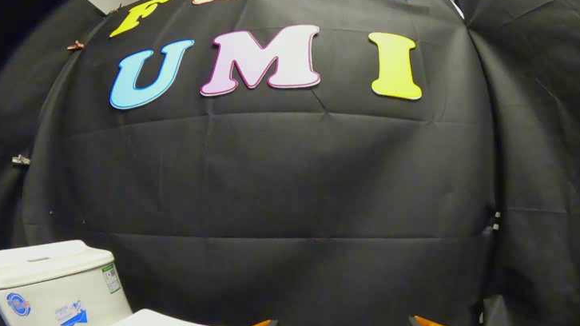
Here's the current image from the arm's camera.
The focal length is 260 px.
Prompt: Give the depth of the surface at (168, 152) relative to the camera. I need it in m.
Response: approximately 0.746 m

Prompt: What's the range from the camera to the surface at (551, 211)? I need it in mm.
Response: approximately 417 mm

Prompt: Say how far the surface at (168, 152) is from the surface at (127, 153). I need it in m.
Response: approximately 0.173 m

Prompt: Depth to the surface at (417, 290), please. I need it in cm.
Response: approximately 59.5 cm

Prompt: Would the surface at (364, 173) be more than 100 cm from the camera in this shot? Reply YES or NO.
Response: NO

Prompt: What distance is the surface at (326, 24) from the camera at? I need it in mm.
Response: approximately 824 mm

